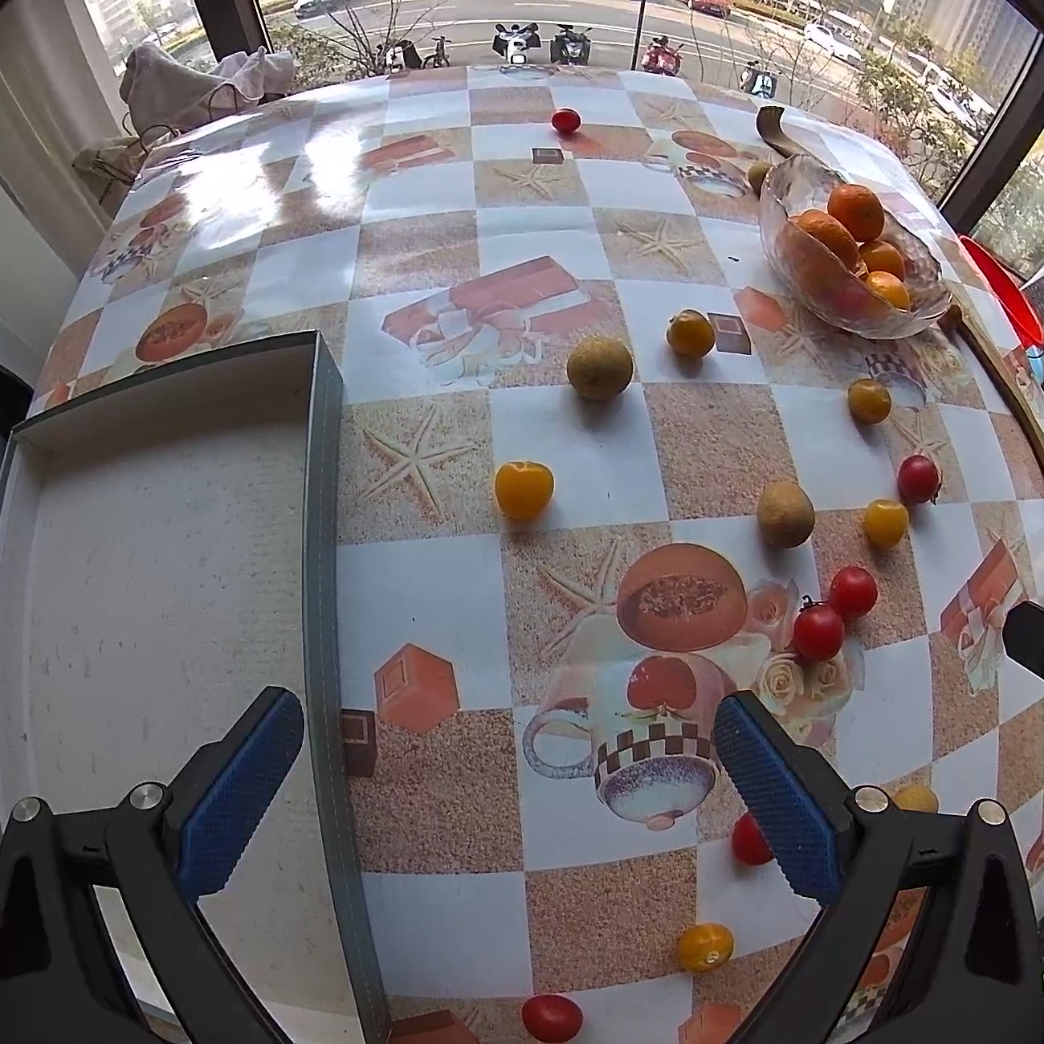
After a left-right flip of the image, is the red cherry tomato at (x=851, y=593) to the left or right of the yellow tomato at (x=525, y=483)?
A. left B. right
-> A
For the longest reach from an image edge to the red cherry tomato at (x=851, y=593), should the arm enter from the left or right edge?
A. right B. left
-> B
